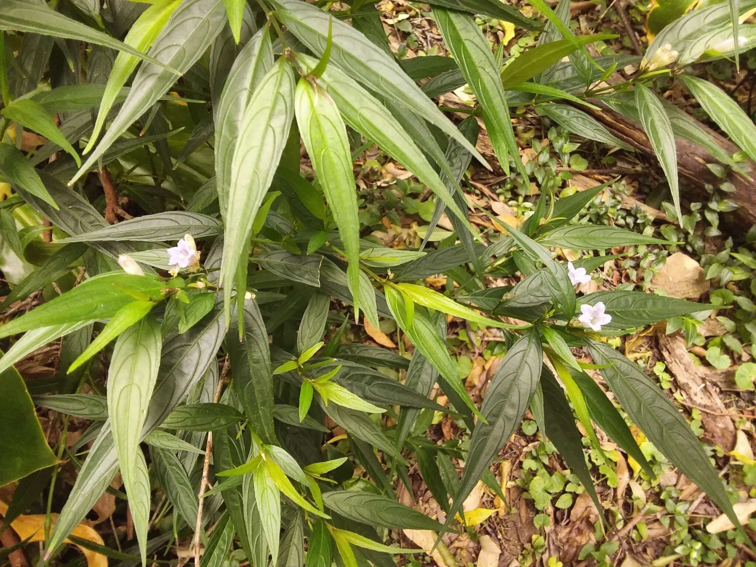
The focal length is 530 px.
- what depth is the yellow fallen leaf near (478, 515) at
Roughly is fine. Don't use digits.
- sixty-one centimetres
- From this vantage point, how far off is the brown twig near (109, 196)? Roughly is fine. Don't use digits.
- forty-three centimetres
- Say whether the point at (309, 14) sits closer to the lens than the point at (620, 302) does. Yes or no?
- yes
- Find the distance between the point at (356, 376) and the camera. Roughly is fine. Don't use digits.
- thirty-nine centimetres
